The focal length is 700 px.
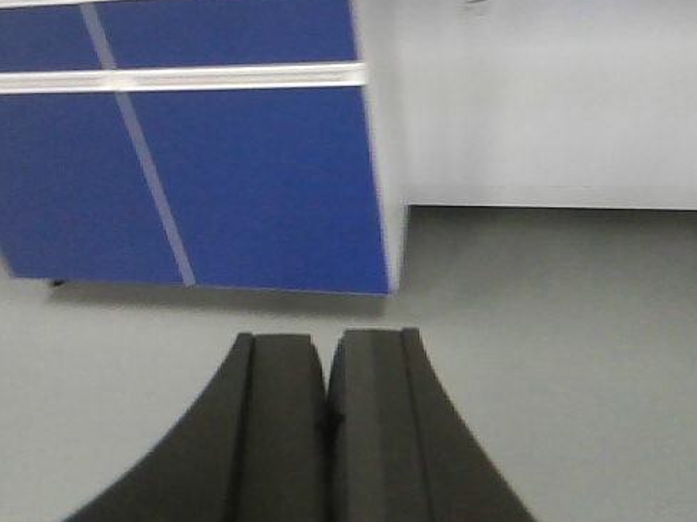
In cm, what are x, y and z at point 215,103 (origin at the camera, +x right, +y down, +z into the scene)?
(-20.1, -23.8, 104.8)

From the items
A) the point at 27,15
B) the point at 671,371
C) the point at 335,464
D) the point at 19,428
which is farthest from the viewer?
the point at 19,428

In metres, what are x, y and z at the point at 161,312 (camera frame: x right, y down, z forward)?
(-0.378, 0.104, 1.426)

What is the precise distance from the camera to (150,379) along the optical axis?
4.259 feet

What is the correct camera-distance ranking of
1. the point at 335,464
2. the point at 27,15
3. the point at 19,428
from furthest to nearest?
1. the point at 19,428
2. the point at 27,15
3. the point at 335,464

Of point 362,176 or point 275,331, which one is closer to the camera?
point 362,176

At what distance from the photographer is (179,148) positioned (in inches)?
44.02

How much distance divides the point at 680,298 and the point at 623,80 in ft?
1.31

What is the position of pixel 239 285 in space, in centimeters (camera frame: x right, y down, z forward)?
(-20.3, 4.6, 131.8)

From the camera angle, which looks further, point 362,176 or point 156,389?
point 156,389

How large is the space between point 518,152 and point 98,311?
915 mm

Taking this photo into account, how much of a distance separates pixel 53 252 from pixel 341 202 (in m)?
0.60

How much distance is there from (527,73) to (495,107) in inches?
3.54

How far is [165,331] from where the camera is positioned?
1.39 m

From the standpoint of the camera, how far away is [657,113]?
1304 millimetres

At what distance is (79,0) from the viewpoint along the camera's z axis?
3.166ft

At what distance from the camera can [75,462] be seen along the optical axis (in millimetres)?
1184

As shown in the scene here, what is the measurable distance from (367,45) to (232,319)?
2.099ft

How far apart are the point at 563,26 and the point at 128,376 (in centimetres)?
100.1

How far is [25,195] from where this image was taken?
1254 millimetres

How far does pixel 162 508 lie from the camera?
0.243ft

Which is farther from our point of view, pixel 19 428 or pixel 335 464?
pixel 19 428

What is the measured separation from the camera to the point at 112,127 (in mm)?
1113
